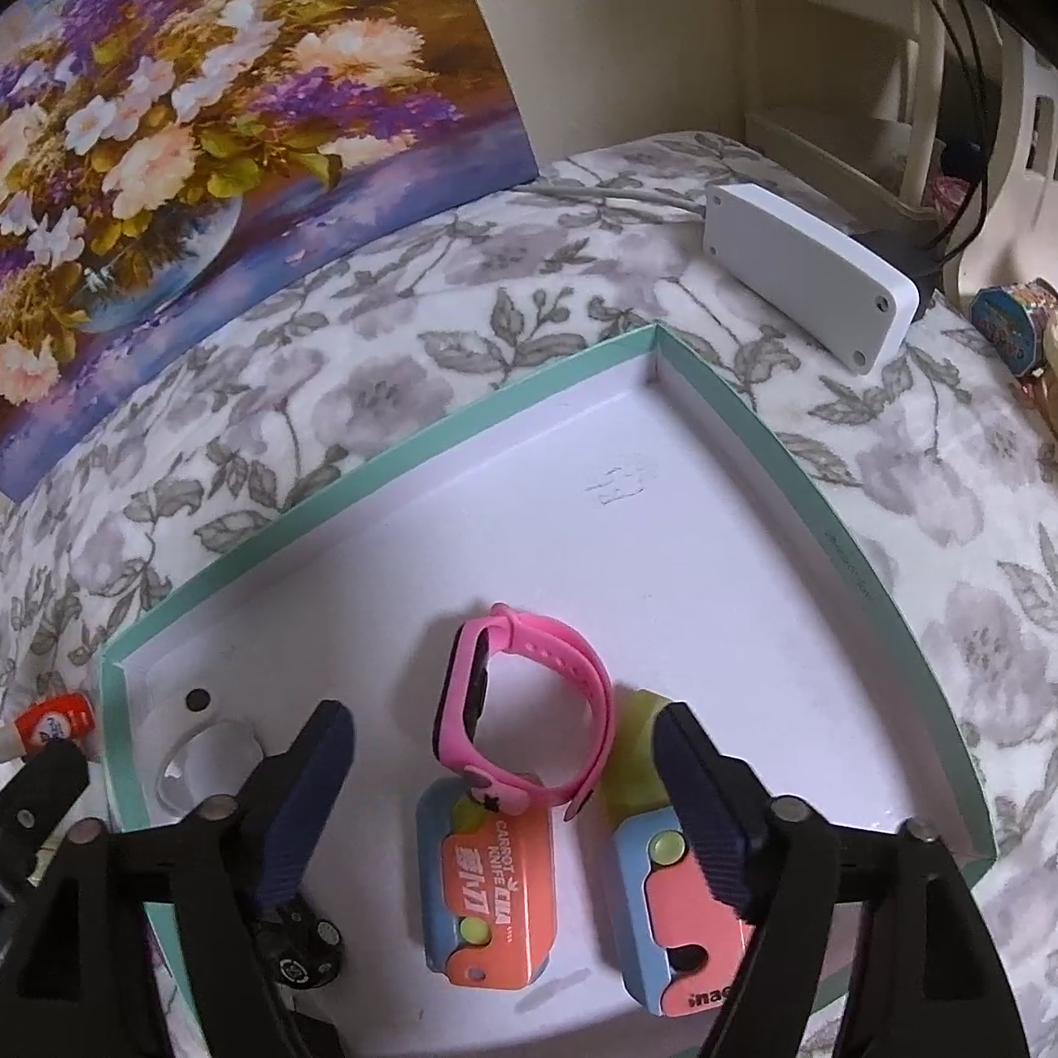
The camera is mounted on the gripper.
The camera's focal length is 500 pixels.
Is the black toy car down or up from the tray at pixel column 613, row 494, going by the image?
down
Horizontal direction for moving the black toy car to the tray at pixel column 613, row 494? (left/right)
right
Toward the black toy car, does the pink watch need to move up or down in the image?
down
